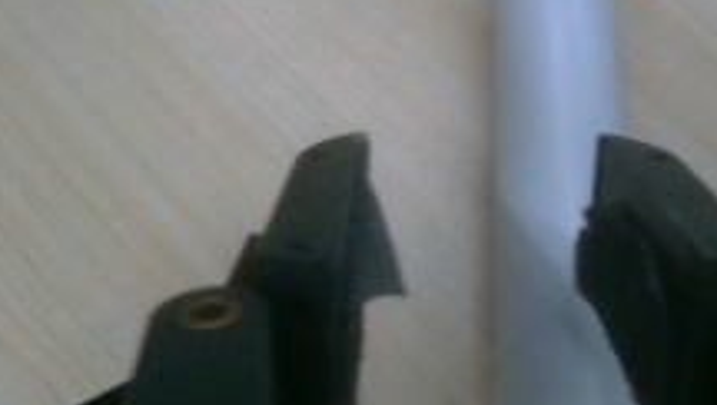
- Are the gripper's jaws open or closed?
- Open, with a gap between them
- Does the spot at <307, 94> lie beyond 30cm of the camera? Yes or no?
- no
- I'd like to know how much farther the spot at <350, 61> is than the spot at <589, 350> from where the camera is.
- 5.2cm
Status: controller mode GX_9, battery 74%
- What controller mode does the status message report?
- The controller mode is GX_9.
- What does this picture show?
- Two dark gripper jaws are held over a pale, wood-grained surface, with a long, smooth, light grey-blue bar running up the right side.
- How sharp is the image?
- The image is soft and rather blurry, with little fine detail.
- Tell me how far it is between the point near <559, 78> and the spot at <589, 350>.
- 5.7cm
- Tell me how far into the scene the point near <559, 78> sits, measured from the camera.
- 14.1cm
